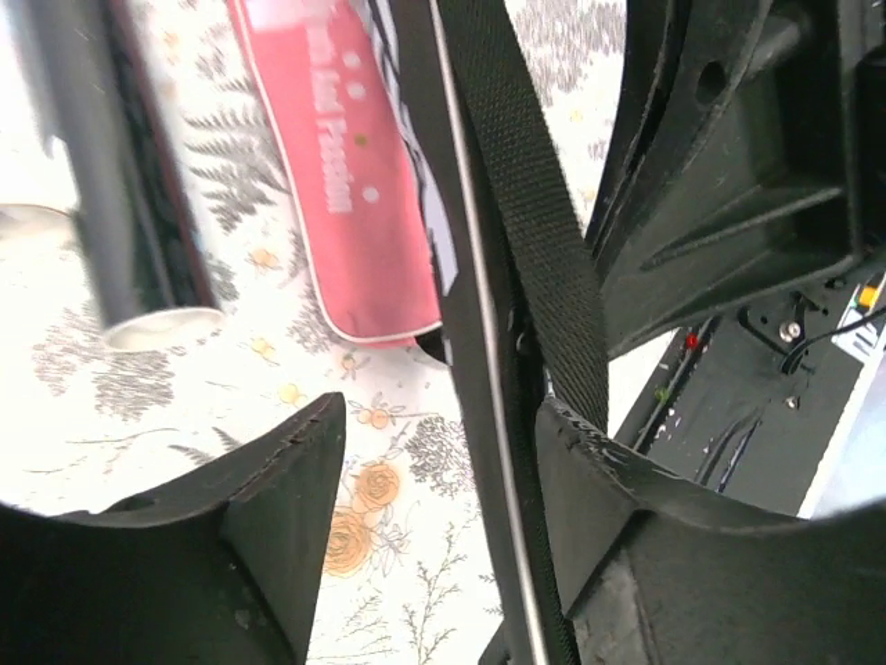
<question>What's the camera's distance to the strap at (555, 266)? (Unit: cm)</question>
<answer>Its depth is about 14.8 centimeters.</answer>
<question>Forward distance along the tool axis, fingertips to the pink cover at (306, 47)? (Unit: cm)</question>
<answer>About 31.5 centimeters.</answer>
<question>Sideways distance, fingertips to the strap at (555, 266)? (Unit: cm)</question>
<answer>Just about 3.2 centimeters right.</answer>
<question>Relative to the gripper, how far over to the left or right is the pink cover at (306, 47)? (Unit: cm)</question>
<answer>Close to 9.7 centimeters left.</answer>
